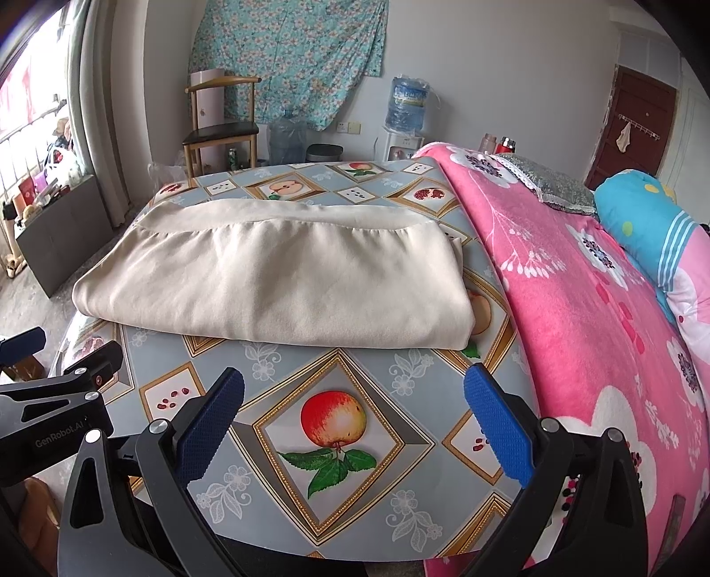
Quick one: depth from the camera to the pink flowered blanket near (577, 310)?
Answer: 30.0 centimeters
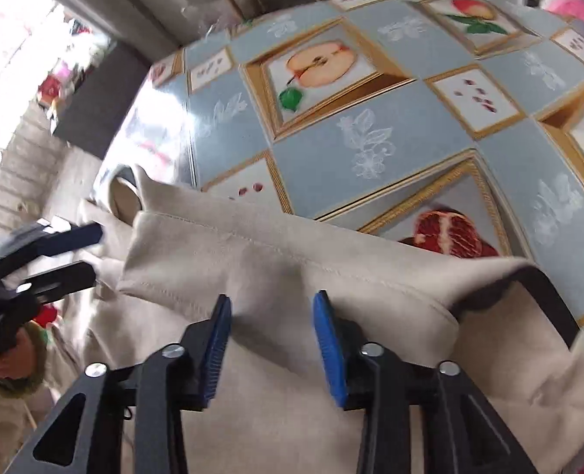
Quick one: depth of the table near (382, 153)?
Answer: 17.6 centimeters
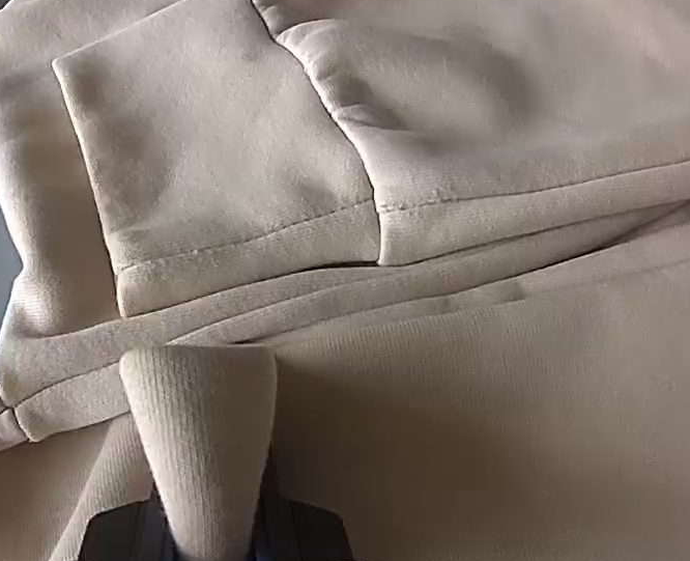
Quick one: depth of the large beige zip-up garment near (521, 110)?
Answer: 17.8 centimeters
